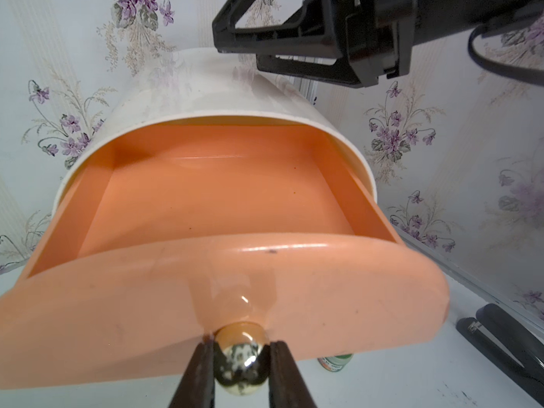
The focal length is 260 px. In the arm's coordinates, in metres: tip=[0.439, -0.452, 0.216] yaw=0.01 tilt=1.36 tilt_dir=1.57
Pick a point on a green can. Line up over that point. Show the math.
Green can: pixel (332, 365)
Going straight down, the gripper lands at: (245, 353)
Offset right in the image ≈ 0.106 m
Offset up in the image ≈ 0.073 m, ignoring height (the point only appears below the landing spot because of the viewpoint)
Image right, in the arm's axes = (cos(yaw), sin(yaw)) = (cos(0.01), sin(0.01)) = (1.000, 0.010)
Image up, in the arm's axes = (-sin(yaw), cos(yaw)) = (-0.010, 1.000)
Move = offset right × image right + offset up × image up = 0.106 × (1.000, 0.010) + 0.073 × (-0.010, 1.000) = (0.105, 0.074) m
New position = tip + move = (0.439, -0.452) + (0.105, 0.074) = (0.544, -0.378) m
Distance to move = √(0.105² + 0.074²) = 0.128 m
Lined up to begin with (within 0.02 m)? 0.128 ≥ 0.02, so no
